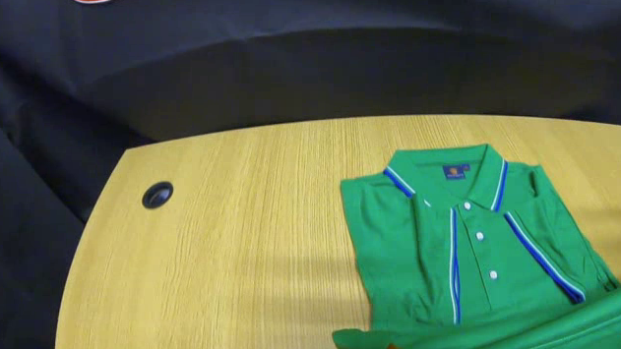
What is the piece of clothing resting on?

A wooden table

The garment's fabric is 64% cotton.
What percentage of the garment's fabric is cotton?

64%

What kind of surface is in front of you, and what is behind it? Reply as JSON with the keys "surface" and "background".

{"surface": "pale wooden tabletop", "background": "dark fabric"}

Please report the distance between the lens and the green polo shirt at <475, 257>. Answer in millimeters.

264

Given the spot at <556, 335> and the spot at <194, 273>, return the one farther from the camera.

spot at <194, 273>

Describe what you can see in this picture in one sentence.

A green polo shirt with blue and white trim lies on a pale wooden table that has a round black fitting in its top, with dark fabric behind it.

